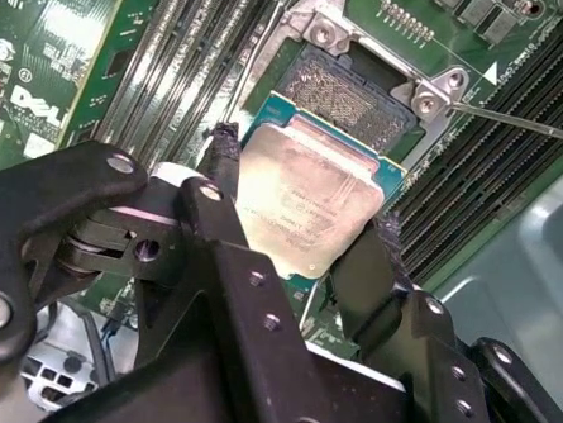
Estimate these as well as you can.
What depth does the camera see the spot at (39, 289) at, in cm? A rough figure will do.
Around 9 cm

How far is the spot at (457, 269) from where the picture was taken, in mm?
Around 232 mm

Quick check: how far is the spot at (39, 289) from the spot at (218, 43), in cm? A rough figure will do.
Around 12 cm

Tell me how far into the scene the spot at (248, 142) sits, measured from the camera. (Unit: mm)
Around 137 mm

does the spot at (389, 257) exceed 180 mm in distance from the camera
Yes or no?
No

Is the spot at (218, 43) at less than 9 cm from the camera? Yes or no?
No

